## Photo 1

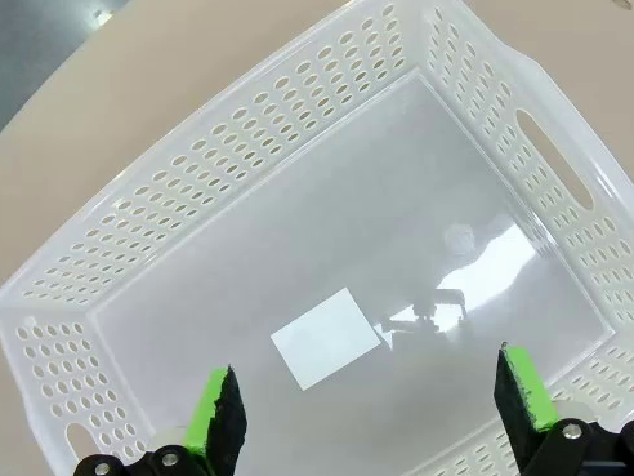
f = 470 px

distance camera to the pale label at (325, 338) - 24.4 cm
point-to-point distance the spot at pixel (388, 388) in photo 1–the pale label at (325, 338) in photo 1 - 4.2 cm
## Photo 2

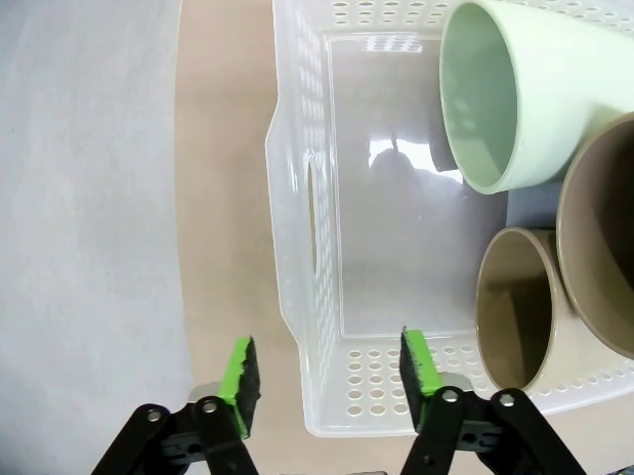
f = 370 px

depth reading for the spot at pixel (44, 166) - 80.4 cm
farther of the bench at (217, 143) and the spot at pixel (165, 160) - the spot at pixel (165, 160)
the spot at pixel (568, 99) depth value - 10.3 cm
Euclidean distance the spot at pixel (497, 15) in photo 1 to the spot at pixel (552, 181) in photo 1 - 11.8 cm
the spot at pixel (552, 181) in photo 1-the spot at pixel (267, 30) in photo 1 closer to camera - the spot at pixel (552, 181) in photo 1
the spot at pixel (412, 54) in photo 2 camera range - 18.3 cm
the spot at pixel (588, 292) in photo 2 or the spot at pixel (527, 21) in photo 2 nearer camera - the spot at pixel (527, 21) in photo 2
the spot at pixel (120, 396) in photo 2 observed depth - 98.1 cm
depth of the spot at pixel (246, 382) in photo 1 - 25.0 cm
